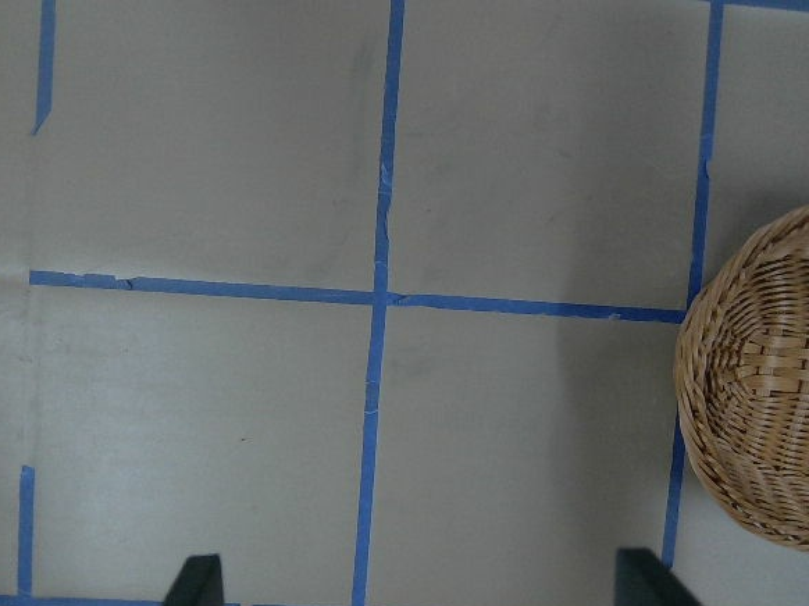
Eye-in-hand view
(1) What's the approach-axis offset to the wicker basket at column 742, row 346 from the fingertips?
Solution: 0.321 m
(2) left/right distance from the fingertips to the wicker basket
Solution: right 0.265 m
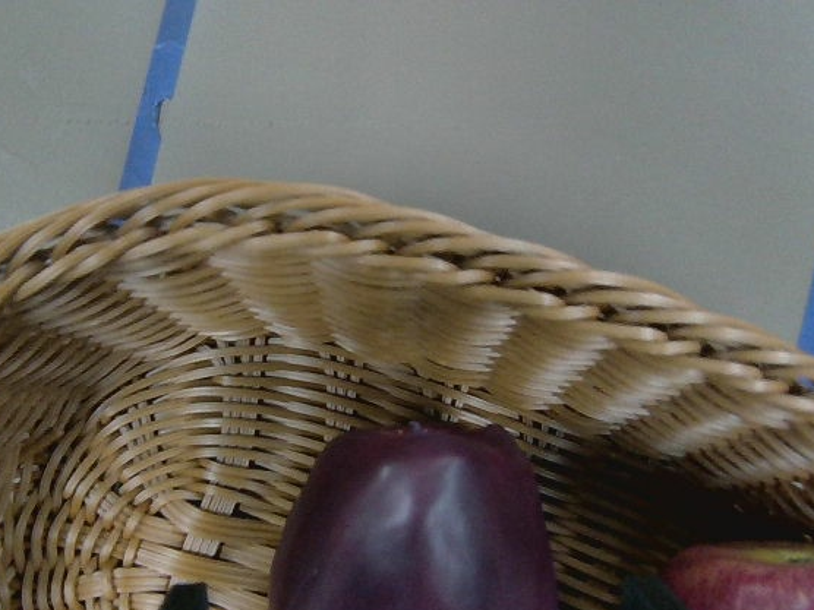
(3) What's the approach-axis offset to the wicker basket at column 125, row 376 from the fingertips?
Solution: 0.056 m
(4) left/right distance from the fingertips to the apple
Solution: right 0.084 m
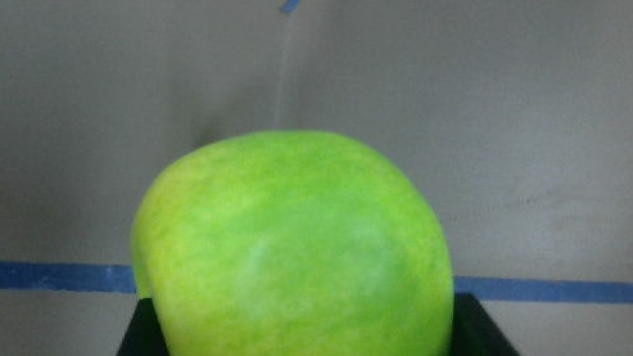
(5) left/right distance from the fingertips to the green apple
Solution: left 0.004 m
